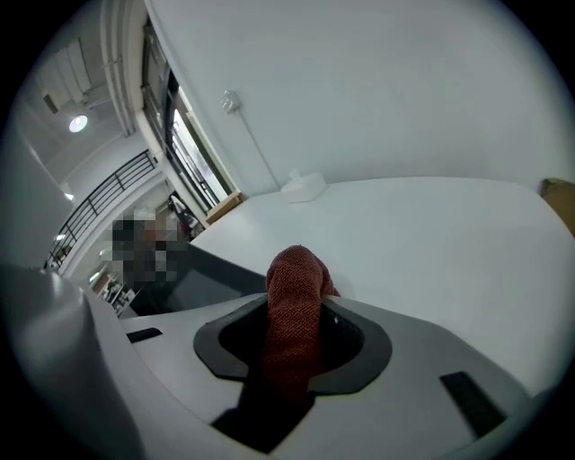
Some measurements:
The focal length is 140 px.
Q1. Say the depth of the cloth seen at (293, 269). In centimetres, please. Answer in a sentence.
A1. Its depth is about 9.0 cm.

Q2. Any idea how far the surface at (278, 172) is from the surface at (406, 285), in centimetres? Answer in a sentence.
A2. I'd say 61.6 cm.

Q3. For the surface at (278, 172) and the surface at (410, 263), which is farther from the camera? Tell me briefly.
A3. The surface at (278, 172), by depth.

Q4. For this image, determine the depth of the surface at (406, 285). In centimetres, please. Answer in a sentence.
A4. I'd estimate 10.0 cm.

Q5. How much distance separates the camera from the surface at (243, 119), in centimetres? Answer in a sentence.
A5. It's 51.1 cm away.

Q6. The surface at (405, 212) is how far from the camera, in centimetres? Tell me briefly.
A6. 16.7 cm from the camera.

